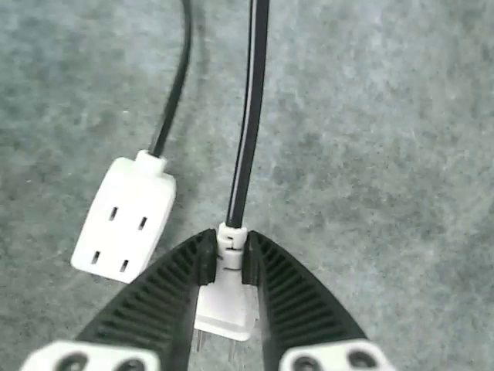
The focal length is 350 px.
Width of the outlet block at 123,221 please. In mm, please. Return JSON. -> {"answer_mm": 32}
What distance is the outlet block at 123,221 from the camera at (mm)? Return JSON. -> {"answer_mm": 151}
What would the outlet block at 123,221 measure tip to tip (mm)? Return JSON. -> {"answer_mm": 56}
depth from camera for the white two-prong plug at 226,301
In mm, please. Return JSON. -> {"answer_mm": 140}
